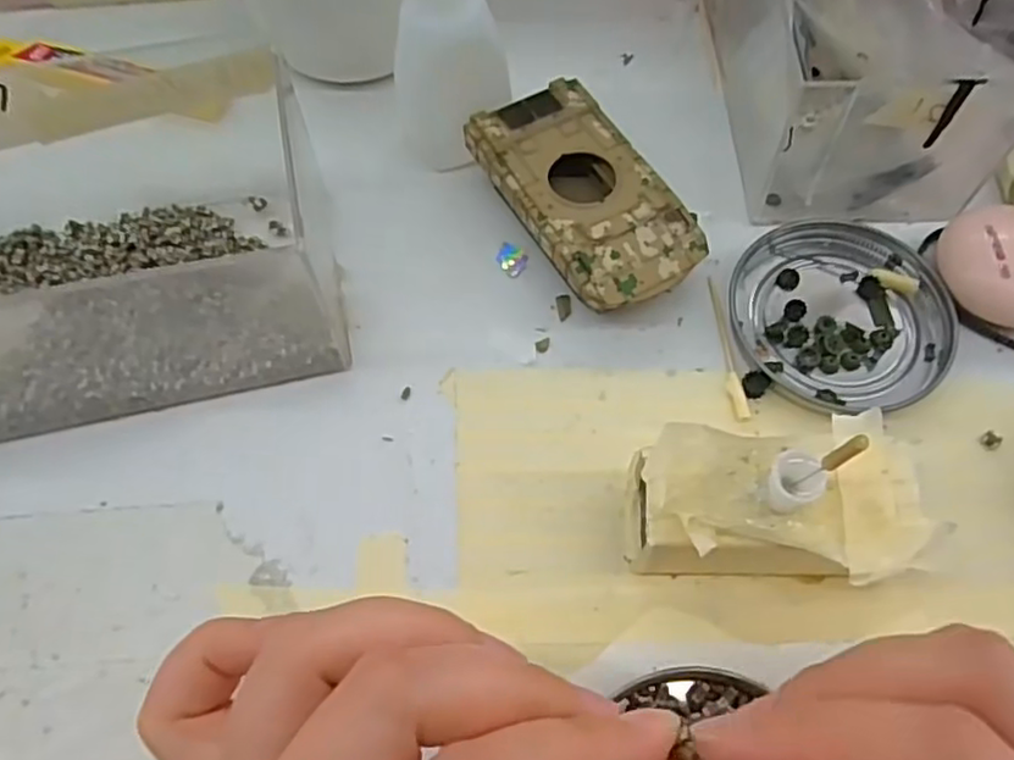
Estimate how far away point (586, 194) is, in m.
0.277
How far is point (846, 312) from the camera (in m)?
0.278
